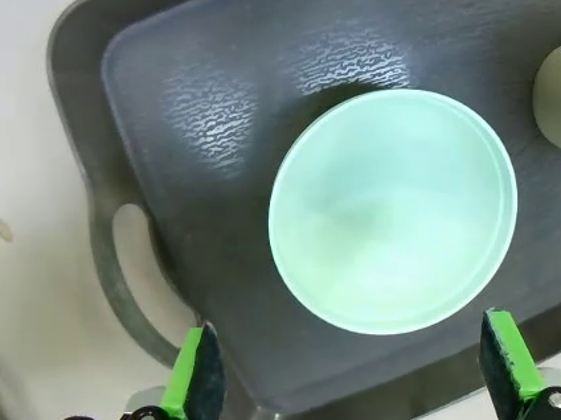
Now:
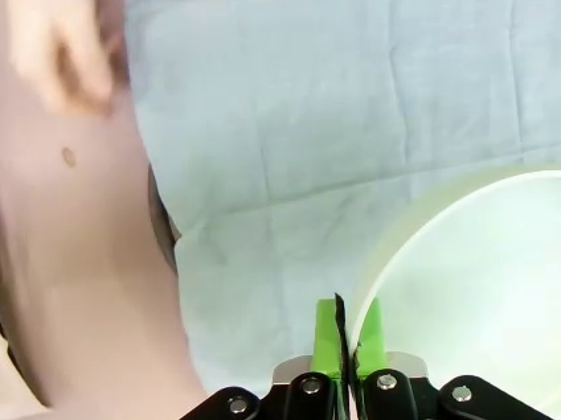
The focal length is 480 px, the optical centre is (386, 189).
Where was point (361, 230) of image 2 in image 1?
hidden
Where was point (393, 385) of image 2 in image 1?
on the gripper
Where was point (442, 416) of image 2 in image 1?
on the gripper
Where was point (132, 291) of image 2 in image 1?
[125, 375]
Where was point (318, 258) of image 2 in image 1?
hidden
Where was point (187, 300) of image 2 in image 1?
hidden
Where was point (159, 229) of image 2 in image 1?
[127, 313]
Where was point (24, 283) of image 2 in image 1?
[2, 380]
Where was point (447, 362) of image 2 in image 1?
out of view
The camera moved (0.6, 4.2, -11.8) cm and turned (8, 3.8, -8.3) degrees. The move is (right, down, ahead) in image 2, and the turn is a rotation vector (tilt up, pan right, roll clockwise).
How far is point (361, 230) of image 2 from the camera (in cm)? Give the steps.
Match in image 1: hidden, so can't triangulate
Depth ~ 37.8 cm
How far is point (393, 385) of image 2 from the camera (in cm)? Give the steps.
Match in image 1: it moves with the camera, so can't triangulate
Depth ~ 10.6 cm
